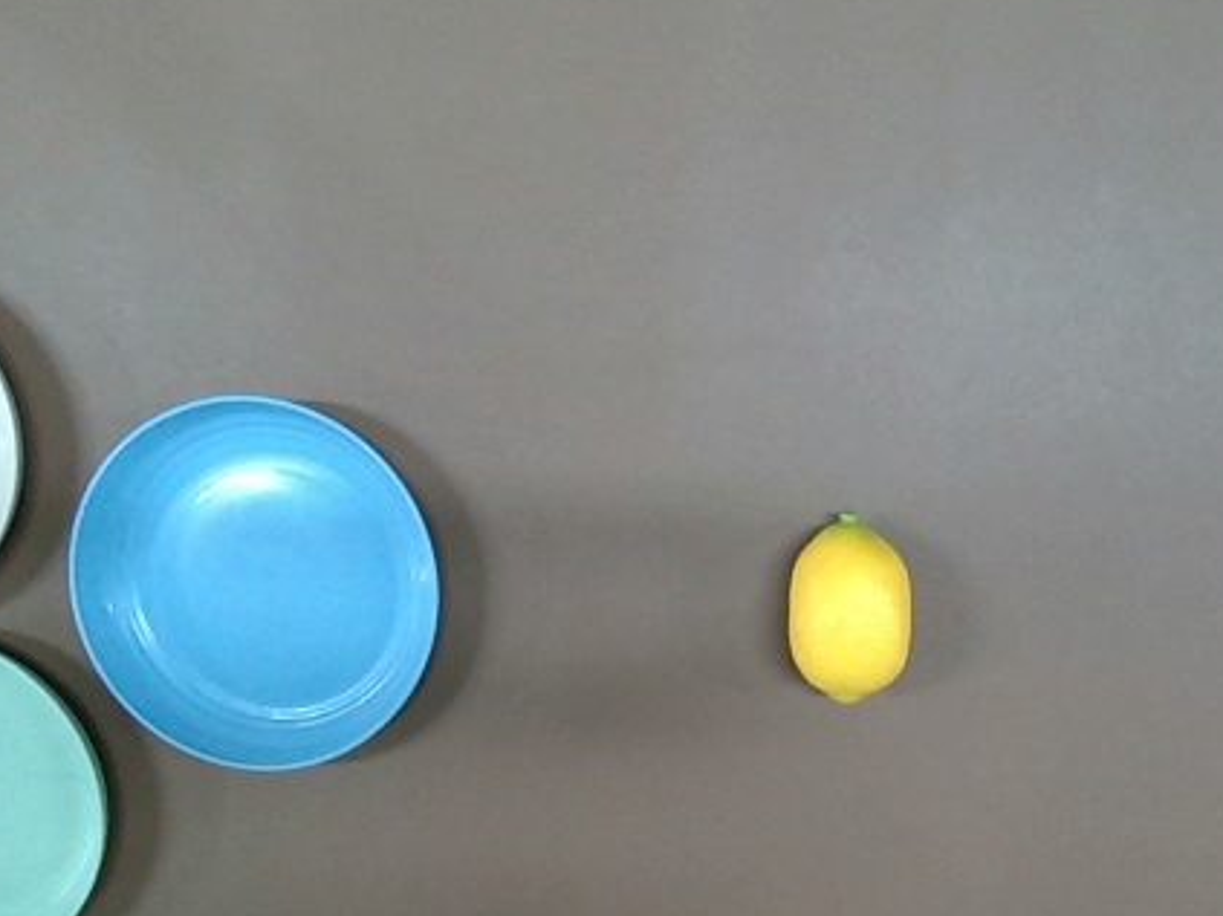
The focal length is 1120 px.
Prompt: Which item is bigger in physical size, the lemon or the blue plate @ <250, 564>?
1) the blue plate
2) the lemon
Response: 1

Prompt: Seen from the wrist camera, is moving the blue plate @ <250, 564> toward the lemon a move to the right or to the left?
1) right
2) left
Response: 1

